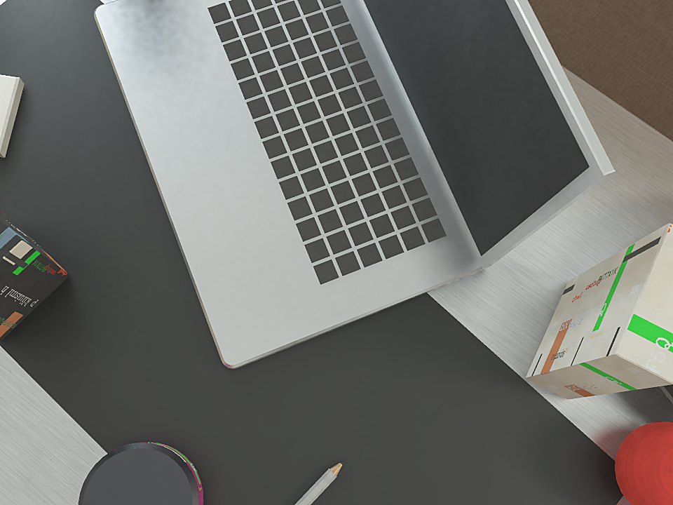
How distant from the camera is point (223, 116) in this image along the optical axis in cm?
62.7

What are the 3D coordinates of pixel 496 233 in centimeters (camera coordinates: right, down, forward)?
(12.0, -1.4, 56.2)

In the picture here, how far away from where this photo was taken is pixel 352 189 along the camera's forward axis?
0.618 metres

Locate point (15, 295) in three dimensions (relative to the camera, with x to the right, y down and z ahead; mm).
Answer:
(-234, 31, 547)

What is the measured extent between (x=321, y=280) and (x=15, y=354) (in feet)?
0.803

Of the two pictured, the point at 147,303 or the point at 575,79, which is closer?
the point at 147,303

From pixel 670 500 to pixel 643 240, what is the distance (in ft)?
0.617

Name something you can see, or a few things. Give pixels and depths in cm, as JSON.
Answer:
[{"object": "laptop", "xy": [345, 149], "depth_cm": 62.5}]

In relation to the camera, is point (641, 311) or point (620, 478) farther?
point (620, 478)

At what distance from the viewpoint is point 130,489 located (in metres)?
0.531

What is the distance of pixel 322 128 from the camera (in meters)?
0.629

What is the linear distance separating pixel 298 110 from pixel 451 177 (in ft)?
0.462

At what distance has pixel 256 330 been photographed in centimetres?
58.6

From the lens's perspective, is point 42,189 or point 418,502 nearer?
point 418,502

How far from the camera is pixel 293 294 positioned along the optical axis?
1.949ft

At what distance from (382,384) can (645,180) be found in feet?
0.949

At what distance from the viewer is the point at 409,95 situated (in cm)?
62.8

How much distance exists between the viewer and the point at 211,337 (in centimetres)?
59.5
